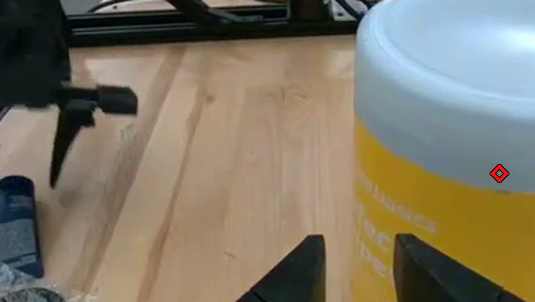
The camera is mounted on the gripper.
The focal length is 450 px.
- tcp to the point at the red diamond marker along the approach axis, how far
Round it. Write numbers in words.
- One inch
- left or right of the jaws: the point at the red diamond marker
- Right
